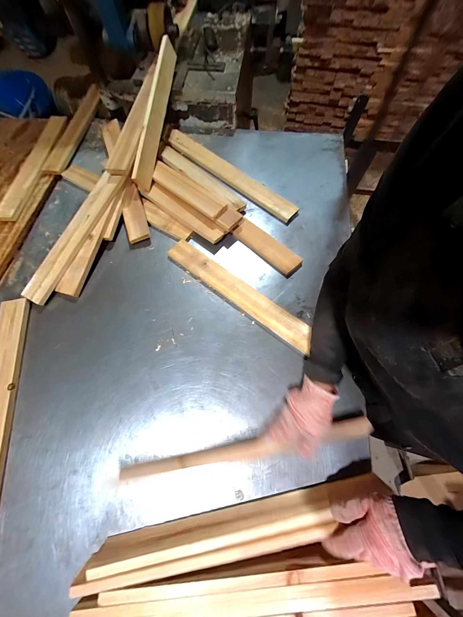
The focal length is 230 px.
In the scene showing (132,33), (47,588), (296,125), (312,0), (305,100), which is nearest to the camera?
(47,588)

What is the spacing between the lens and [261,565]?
0.35 metres

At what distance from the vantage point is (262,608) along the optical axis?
329 mm

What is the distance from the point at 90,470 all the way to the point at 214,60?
4.021 feet

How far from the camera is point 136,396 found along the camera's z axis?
19.24 inches

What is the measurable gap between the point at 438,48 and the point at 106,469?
220.9 cm

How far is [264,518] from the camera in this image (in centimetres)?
36.9

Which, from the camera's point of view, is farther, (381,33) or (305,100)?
(305,100)

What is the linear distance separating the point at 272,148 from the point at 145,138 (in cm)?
41.6

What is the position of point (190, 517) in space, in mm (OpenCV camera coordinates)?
(-74, 379, 408)

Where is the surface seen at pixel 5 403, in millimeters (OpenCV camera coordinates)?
(-470, 197, 469)

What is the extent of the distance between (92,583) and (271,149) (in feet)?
3.65

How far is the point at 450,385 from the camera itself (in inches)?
7.12

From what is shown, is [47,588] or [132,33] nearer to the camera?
[47,588]

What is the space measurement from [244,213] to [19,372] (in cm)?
68.9

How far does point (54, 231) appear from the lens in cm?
65.0

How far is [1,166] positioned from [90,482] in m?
0.99

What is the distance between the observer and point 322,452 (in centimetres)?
44.3

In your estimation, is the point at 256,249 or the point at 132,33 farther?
the point at 132,33

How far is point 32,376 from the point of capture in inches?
19.57

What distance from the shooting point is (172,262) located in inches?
24.13

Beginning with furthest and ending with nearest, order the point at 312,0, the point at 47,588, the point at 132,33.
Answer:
1. the point at 312,0
2. the point at 132,33
3. the point at 47,588

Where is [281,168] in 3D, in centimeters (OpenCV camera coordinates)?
(16.8, -46.5, 75.0)
